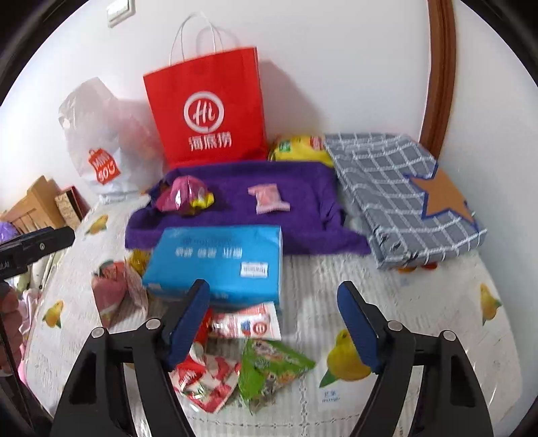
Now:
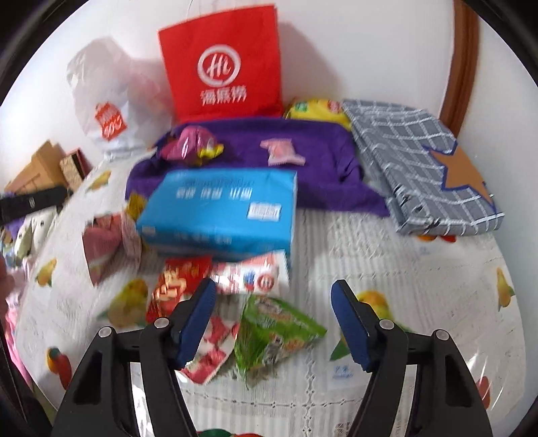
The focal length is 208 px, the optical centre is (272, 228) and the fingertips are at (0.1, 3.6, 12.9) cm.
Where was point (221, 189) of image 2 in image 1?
[215, 248]
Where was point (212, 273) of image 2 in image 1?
[213, 322]
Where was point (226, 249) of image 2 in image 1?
[224, 301]
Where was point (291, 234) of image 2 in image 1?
[279, 287]
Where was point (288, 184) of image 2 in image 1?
[274, 240]
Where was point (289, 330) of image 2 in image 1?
[281, 367]
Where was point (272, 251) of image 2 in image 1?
[263, 303]
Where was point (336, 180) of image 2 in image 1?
[319, 224]
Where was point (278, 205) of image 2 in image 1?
[265, 264]
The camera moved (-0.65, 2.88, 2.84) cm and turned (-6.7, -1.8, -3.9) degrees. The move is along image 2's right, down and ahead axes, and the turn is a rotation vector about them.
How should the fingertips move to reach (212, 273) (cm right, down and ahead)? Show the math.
Same point in image 1: (213, 322)
Lens distortion: too large to triangulate
Depth by eye ≈ 17.1 cm
Right of the camera ≈ -5.2 cm
Down from the camera ≈ 3.9 cm
From the fingertips = (right, down, depth) - fingertips = (-5.2, 3.9, 17.1) - (0.1, 3.6, 12.9) = (-5.3, 0.3, 4.2) cm
Between the fingers? no
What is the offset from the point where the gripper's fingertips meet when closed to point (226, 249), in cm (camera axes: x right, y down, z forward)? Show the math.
Same point in image 1: (224, 301)
Lens distortion: too large to triangulate
Depth by eye ≈ 17.3 cm
Right of the camera ≈ -4.0 cm
Down from the camera ≈ 1.8 cm
From the fingertips = (right, down, depth) - fingertips = (-4.0, 1.8, 17.3) - (0.1, 3.6, 12.9) = (-4.1, -1.8, 4.4) cm
Between the fingers? no
